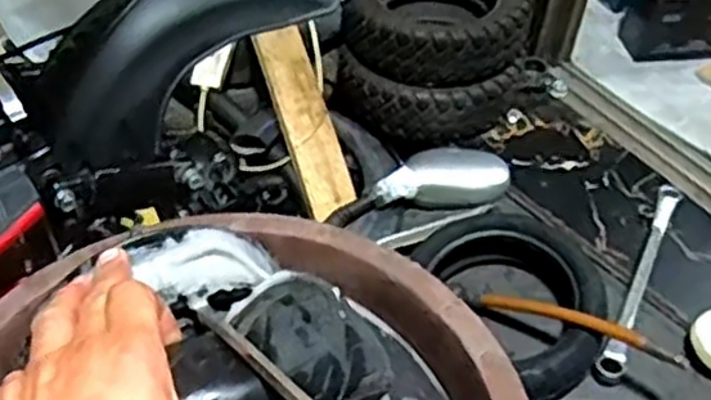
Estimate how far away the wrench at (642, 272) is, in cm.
103.0
